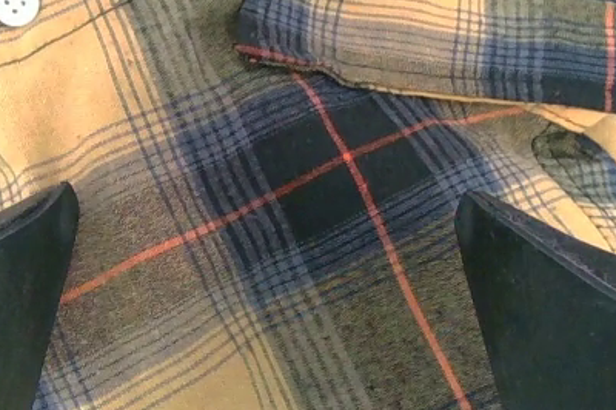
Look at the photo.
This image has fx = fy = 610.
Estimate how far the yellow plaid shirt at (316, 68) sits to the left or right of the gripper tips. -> Right by 0.5 inches.
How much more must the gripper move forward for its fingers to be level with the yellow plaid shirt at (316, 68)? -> About 1.5 inches.
